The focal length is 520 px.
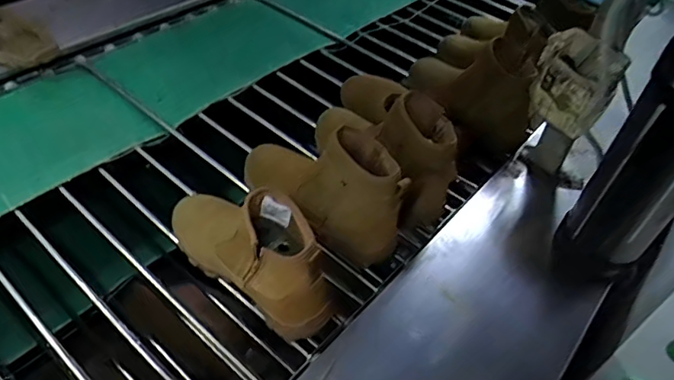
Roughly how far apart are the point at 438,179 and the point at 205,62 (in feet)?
1.86

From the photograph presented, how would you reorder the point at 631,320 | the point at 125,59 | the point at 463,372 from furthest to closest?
1. the point at 125,59
2. the point at 631,320
3. the point at 463,372

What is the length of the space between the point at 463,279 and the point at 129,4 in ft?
3.32

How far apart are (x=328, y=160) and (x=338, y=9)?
0.78m

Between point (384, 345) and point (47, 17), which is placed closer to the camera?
point (384, 345)

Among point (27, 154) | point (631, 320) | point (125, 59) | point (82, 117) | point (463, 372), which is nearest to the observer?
point (463, 372)

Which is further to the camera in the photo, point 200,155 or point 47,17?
point 47,17

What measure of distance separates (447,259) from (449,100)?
1.479 feet

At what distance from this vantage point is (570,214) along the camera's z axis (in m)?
0.74

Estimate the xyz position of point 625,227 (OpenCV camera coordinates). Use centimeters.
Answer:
(38.8, 5.1, 69.6)

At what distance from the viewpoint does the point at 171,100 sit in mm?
1004

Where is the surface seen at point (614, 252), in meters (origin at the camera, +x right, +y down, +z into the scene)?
(0.385, 0.086, 0.718)

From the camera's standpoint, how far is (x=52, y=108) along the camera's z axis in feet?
3.12

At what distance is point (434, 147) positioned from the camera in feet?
2.44

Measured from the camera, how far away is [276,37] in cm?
116.8

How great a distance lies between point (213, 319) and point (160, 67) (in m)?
0.55

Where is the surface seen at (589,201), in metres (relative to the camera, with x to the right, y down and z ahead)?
(0.351, 0.016, 0.719)

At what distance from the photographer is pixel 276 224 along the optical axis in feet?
2.11

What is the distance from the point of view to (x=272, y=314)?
661mm

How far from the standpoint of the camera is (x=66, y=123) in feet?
3.06

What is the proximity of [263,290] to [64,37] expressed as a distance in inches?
35.38

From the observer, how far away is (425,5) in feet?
4.59

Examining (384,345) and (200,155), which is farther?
(200,155)
